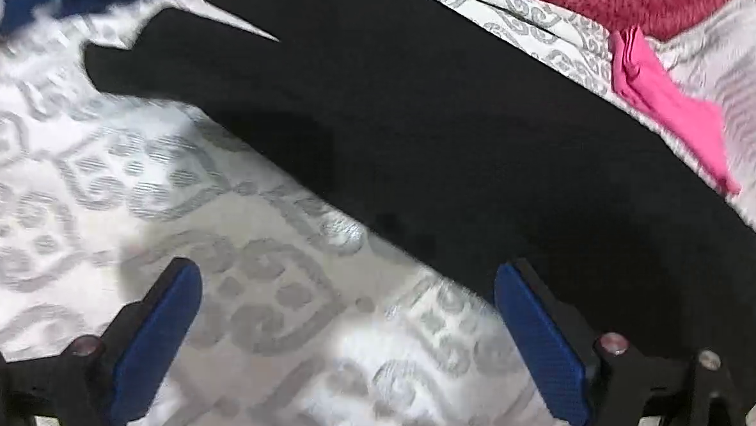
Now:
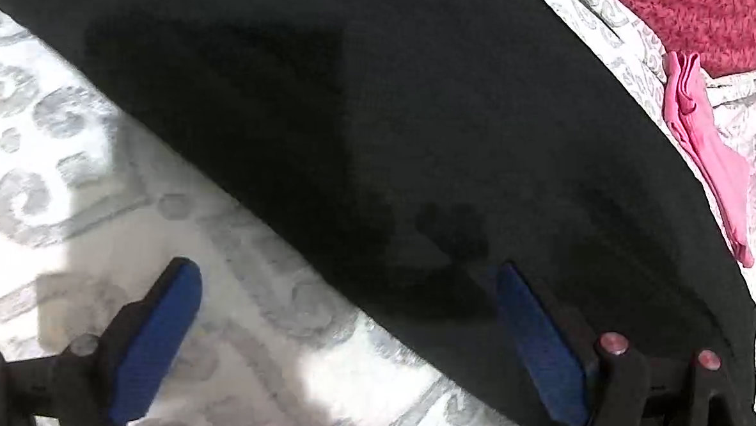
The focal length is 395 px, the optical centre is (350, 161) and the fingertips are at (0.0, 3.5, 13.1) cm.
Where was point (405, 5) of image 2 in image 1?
[367, 55]
